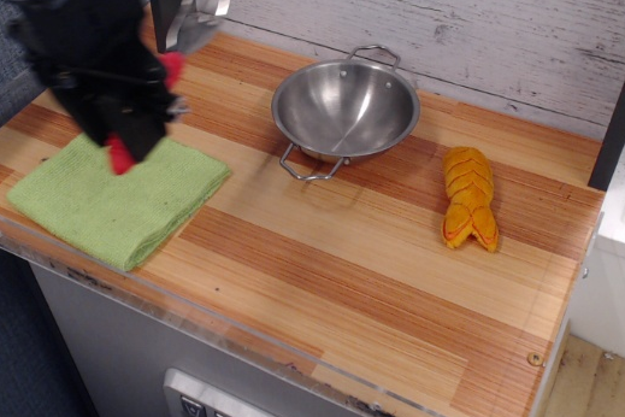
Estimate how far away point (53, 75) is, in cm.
36.0
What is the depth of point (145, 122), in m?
0.35
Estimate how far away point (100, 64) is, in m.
0.33
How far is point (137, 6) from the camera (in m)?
0.34
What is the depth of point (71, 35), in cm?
31.8
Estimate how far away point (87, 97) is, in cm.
38.1
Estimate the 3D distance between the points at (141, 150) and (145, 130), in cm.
1.5
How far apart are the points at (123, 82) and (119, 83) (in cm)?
0.2
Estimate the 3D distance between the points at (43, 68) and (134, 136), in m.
0.06
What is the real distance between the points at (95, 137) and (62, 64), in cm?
6.2
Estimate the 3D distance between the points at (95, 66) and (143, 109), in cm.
3.0
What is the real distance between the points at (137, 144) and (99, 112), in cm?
4.3
